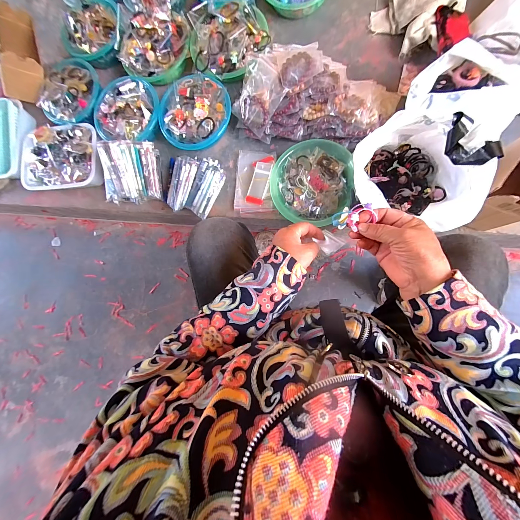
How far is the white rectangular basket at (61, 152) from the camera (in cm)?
74.0
